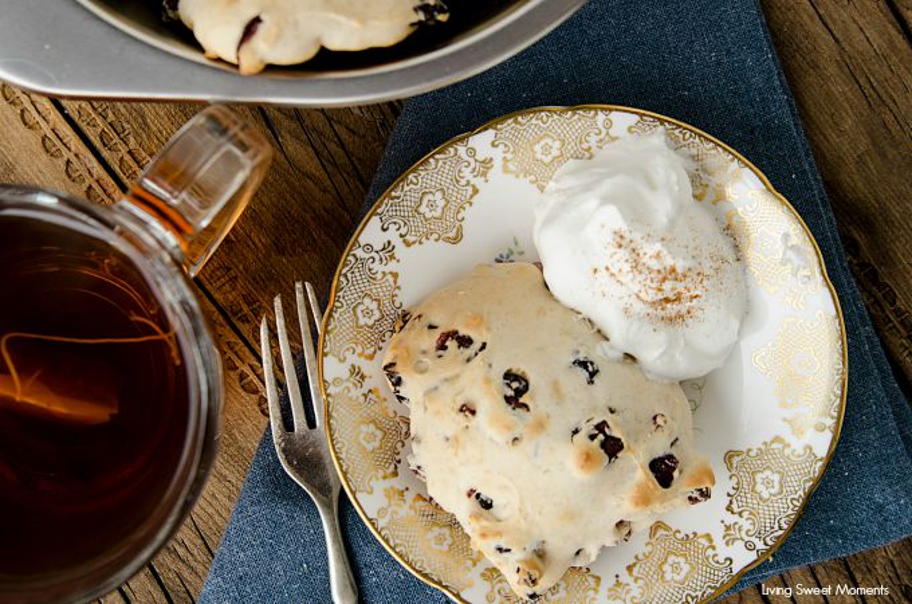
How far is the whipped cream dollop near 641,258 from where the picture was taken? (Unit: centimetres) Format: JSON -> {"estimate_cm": 38.2}
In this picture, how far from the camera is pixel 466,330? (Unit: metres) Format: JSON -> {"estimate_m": 0.382}
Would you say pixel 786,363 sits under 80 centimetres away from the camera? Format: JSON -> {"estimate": true}
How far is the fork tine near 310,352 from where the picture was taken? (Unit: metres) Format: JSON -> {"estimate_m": 0.416}
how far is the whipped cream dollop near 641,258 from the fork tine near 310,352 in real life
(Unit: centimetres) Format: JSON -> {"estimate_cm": 11.0}
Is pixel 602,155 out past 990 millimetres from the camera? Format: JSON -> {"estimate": false}
